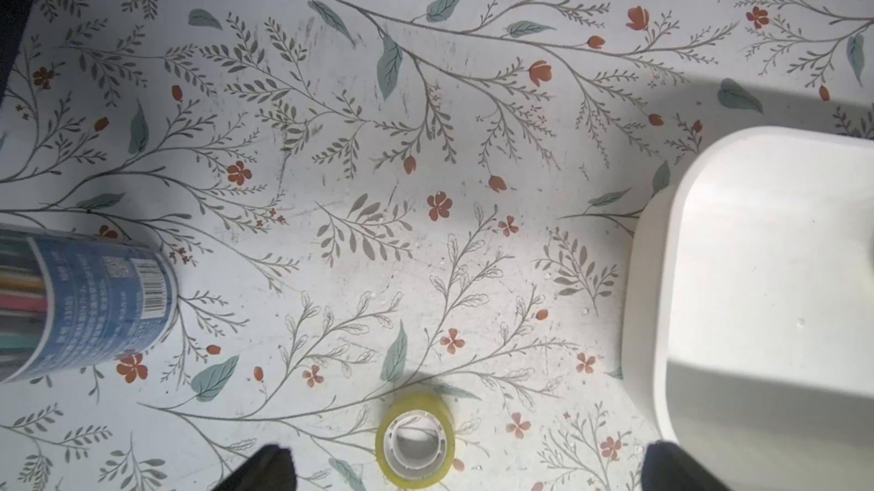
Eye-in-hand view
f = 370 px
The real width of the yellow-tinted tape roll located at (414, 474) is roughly 4.5 cm.
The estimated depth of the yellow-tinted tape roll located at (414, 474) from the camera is 21.4 cm.
